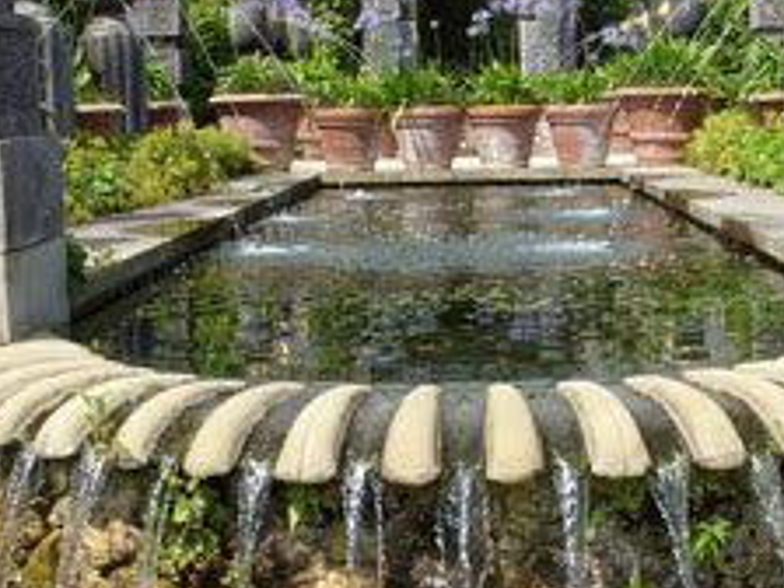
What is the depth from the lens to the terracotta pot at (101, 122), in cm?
1185.2
